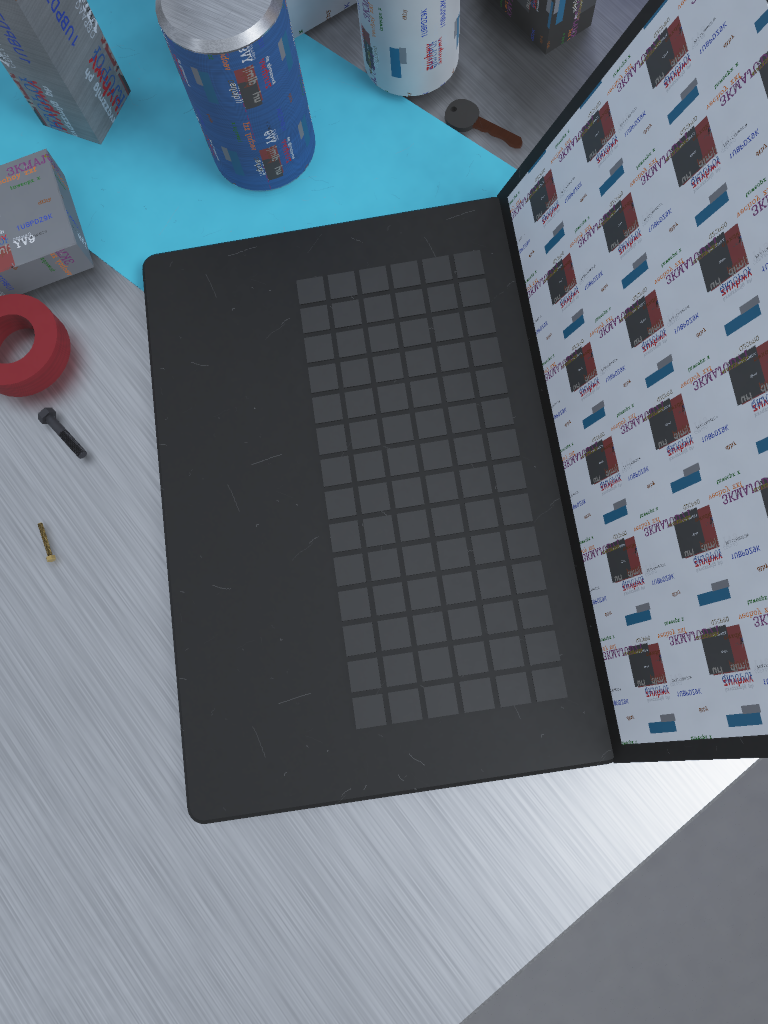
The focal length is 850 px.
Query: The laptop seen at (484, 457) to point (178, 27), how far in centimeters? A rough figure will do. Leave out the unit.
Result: 27
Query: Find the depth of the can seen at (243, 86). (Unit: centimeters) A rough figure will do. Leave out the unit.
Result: 45
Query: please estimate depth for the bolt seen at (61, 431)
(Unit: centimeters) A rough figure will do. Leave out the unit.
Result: 50
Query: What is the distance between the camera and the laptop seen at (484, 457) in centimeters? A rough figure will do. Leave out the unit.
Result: 47
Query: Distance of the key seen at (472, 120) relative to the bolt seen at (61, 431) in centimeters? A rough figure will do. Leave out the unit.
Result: 32
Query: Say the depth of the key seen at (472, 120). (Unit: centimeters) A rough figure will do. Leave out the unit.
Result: 54
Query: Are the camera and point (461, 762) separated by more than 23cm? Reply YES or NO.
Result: YES.
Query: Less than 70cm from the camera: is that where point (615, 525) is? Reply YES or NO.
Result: YES.
